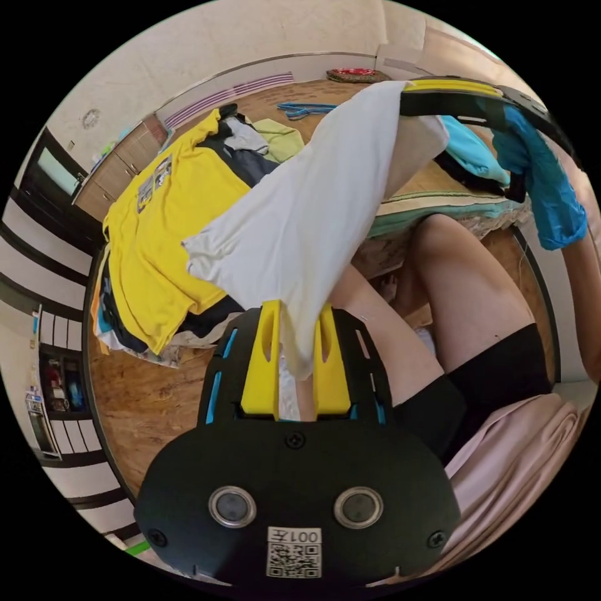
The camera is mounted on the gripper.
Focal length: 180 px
Prompt: Give the depth of pixel (325, 330) relative to the camera. [cm] Just the number.
Response: 9.9

Prompt: If you stretched a string from pixel (249, 350) straight to pixel (325, 330), how long would it be, in cm? Just the number.
Response: 4.3

Prompt: Does pixel (249, 350) appear closer to the camera than pixel (442, 241) in this picture?
Response: yes

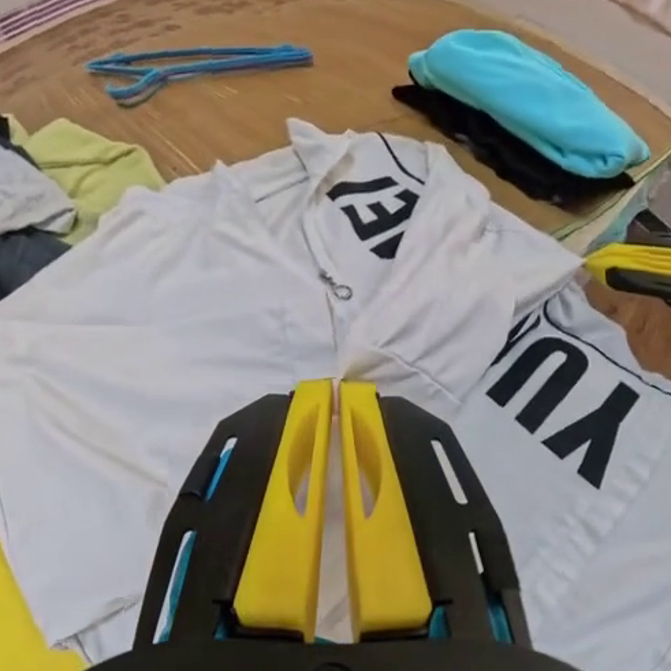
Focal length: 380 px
Prompt: Give the depth of pixel (521, 424) relative to the camera. [cm] Just the number.
Response: 26.1

Prompt: If you stretched a string from pixel (122, 190) straight to pixel (537, 439), how long would it be, in cm? Just the number.
Response: 45.3

Prompt: Does pixel (537, 439) appear closer to the camera than pixel (325, 88) in this picture?
Response: yes

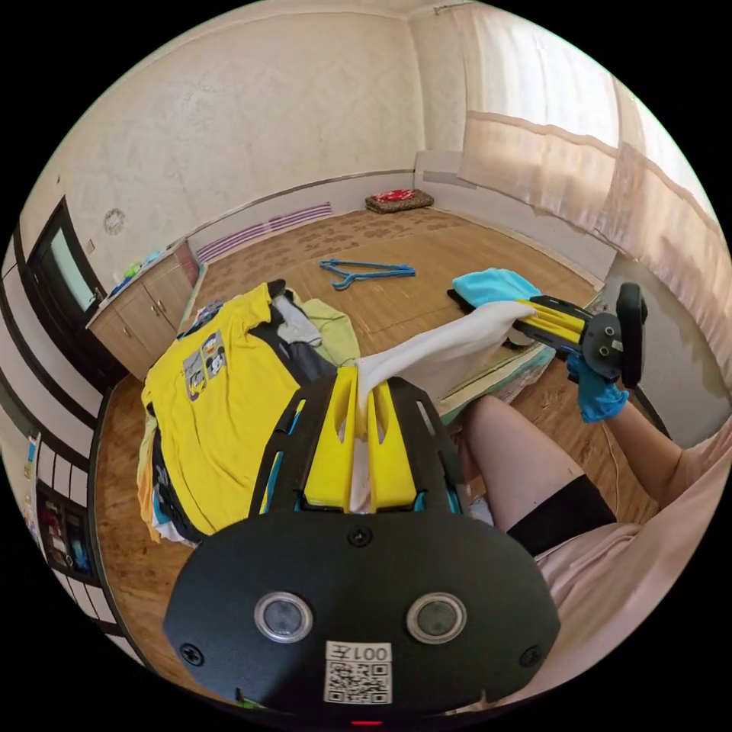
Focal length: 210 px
Prompt: Give the depth of pixel (309, 460) relative to the camera. [cm] Just the number.
Response: 7.1

Prompt: If you stretched a string from pixel (229, 512) straight to pixel (309, 460), how long would it be, in cm? Just the number.
Response: 45.5

Prompt: Does pixel (397, 185) appear closer to the camera than pixel (483, 386) in this picture?
Response: no

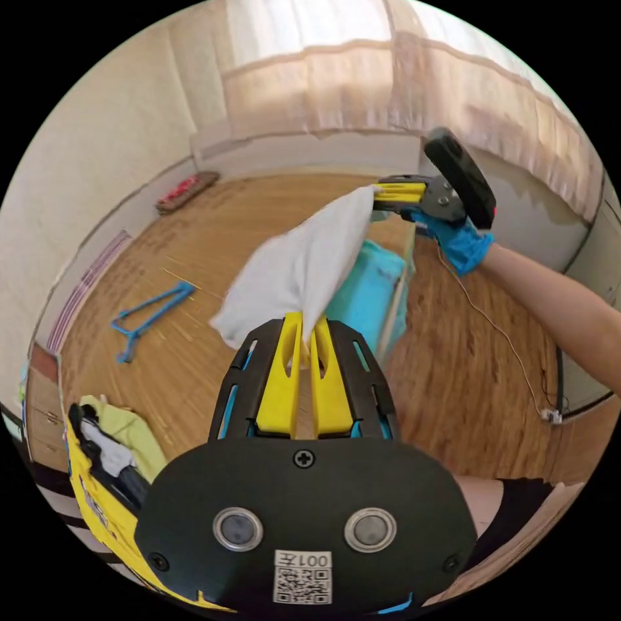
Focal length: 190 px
Prompt: Give the depth of pixel (193, 206) relative to the camera. [cm] Just the number.
Response: 105.7

Prompt: If you stretched a string from pixel (230, 239) straight to pixel (193, 206), how long would it be, in cm? Just the number.
Response: 84.2

Prompt: Does pixel (432, 395) appear closer to the camera than pixel (297, 155) in this picture?
Response: yes

